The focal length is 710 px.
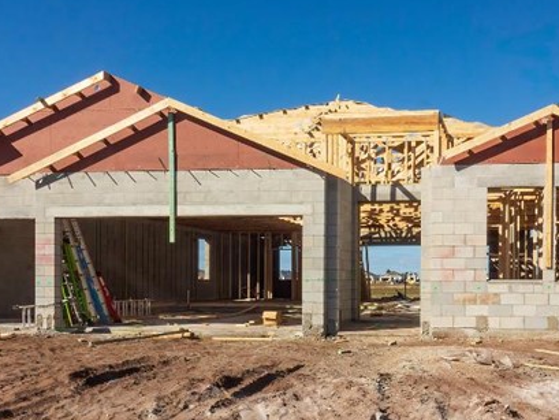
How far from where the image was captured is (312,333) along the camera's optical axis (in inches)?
660

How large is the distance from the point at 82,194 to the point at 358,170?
741 cm

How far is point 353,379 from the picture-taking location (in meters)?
11.1

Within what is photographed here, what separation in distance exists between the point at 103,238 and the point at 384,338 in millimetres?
12467

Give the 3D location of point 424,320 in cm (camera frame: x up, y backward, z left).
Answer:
(-262, -1672, -344)

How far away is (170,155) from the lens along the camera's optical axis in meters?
17.6

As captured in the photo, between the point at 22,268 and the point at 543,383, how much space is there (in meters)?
17.3

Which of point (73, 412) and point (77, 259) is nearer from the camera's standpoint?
point (73, 412)

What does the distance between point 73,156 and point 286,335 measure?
701 centimetres

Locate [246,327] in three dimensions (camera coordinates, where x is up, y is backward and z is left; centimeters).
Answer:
(-299, -1803, 83)

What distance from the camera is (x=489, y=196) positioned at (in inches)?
775

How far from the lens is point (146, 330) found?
58.8 feet

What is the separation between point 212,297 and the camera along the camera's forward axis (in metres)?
33.5

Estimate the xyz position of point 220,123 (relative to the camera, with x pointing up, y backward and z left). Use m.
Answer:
(2.10, -17.38, 1.43)

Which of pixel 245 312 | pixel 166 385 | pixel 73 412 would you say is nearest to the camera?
pixel 73 412

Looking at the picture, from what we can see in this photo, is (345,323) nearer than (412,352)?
No

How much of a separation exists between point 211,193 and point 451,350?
22.9 ft

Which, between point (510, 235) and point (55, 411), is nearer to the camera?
point (55, 411)

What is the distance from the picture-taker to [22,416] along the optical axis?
885 cm

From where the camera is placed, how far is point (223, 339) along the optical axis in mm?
16700

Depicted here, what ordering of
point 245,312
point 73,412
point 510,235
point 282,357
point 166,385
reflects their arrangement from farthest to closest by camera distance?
point 245,312, point 510,235, point 282,357, point 166,385, point 73,412

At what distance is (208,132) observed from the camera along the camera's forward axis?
57.8ft

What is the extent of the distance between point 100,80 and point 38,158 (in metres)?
2.67
